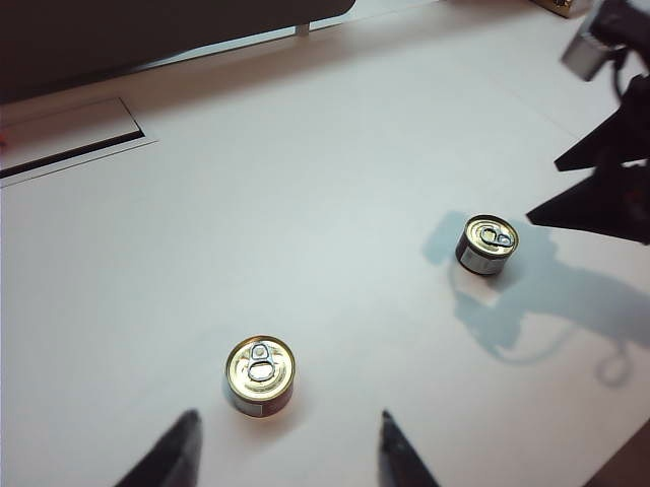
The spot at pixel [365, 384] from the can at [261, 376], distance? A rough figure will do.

10 cm

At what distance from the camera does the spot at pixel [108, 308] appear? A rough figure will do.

42 cm

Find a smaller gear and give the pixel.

I don't see any smaller gear in this image.

